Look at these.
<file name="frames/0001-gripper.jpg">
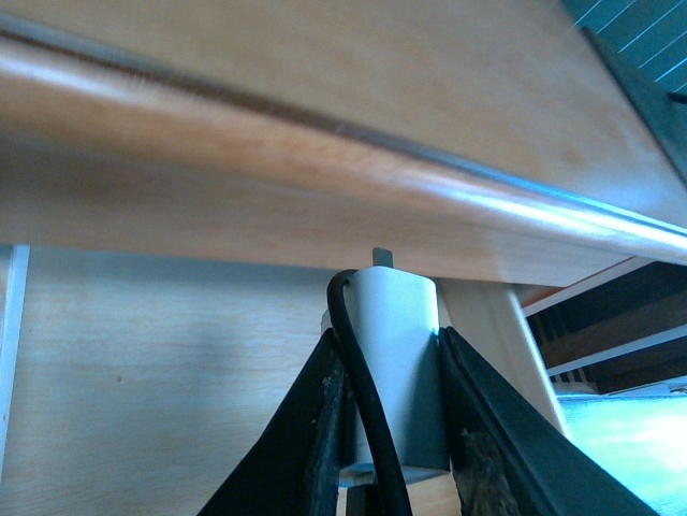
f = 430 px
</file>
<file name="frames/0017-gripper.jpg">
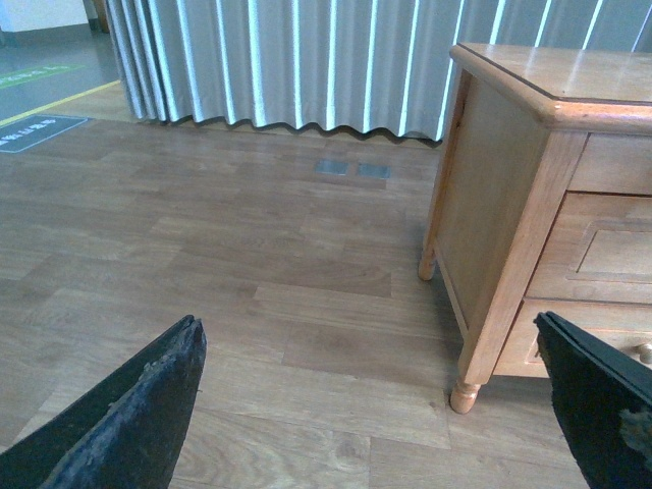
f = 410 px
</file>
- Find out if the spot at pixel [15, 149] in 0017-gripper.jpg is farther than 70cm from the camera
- Yes
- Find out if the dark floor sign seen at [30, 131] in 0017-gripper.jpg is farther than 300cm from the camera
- No
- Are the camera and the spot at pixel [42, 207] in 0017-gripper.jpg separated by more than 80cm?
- Yes
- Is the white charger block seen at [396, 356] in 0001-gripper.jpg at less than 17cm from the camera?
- Yes
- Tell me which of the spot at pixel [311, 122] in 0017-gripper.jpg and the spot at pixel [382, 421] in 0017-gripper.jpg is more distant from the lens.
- My answer is the spot at pixel [311, 122] in 0017-gripper.jpg.
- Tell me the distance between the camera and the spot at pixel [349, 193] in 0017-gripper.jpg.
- Somewhere near 139.4cm.
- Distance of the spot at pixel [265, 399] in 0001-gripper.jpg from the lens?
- Approximately 27.5cm.
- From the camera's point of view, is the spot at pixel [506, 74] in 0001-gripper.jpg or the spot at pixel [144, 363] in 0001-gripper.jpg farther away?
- Looks like the spot at pixel [144, 363] in 0001-gripper.jpg.
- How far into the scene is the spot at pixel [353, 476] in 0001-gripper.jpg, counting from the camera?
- It's about 8.3cm away.
